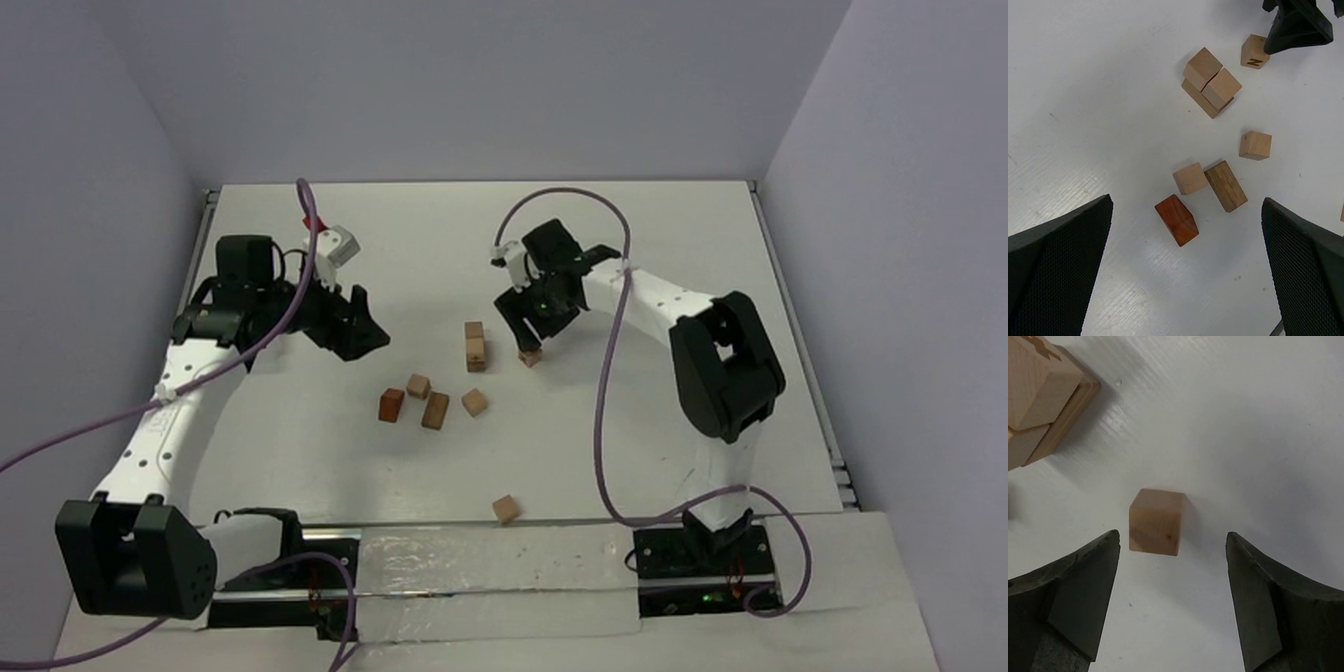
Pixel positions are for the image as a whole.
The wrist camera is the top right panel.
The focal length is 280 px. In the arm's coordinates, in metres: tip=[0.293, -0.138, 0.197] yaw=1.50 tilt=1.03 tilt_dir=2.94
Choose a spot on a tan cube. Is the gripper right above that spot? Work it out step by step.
Tan cube: pixel (1190, 177)
Spot straight below the gripper: (1157, 205)
Offset right in the picture ≈ 0.036 m
Offset up in the picture ≈ 0.032 m
Picture right, in the arm's axes = (cos(yaw), sin(yaw)) = (cos(1.50), sin(1.50)) = (0.071, 0.997)
Picture up, in the arm's axes = (-sin(yaw), cos(yaw)) = (-0.997, 0.071)
Move = offset right × picture right + offset up × picture up = 0.036 × (0.071, 0.997) + 0.032 × (-0.997, 0.071) = (-0.029, 0.038) m
New position = tip + move = (0.293, -0.138) + (-0.029, 0.038) = (0.264, -0.100) m
Length of the move = √((-0.029)² + 0.038²) = 0.048 m
Lined up (within 0.02 m)? 0.048 ≥ 0.02, so no
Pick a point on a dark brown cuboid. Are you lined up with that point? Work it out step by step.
Dark brown cuboid: pixel (1226, 185)
Spot straight below the gripper: (1157, 205)
Offset right in the picture ≈ 0.084 m
Offset up in the picture ≈ 0.026 m
Picture right, in the arm's axes = (cos(yaw), sin(yaw)) = (cos(1.50), sin(1.50)) = (0.071, 0.997)
Picture up, in the arm's axes = (-sin(yaw), cos(yaw)) = (-0.997, 0.071)
Move = offset right × picture right + offset up × picture up = 0.084 × (0.071, 0.997) + 0.026 × (-0.997, 0.071) = (-0.020, 0.086) m
New position = tip + move = (0.293, -0.138) + (-0.020, 0.086) = (0.273, -0.052) m
Length of the move = √((-0.020)² + 0.086²) = 0.088 m
Lined up (within 0.02 m)? 0.088 ≥ 0.02, so no
